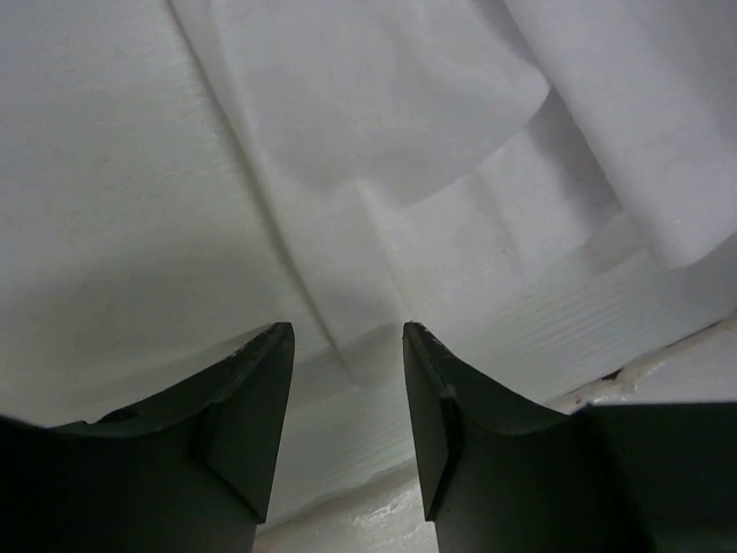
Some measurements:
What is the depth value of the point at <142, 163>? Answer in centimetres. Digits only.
12.9
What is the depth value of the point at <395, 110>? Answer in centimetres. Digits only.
14.8
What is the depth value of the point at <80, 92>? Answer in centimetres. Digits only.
12.0
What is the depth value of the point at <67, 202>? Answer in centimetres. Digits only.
12.6
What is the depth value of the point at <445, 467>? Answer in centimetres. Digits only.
8.4
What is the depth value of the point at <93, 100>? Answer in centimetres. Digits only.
12.2
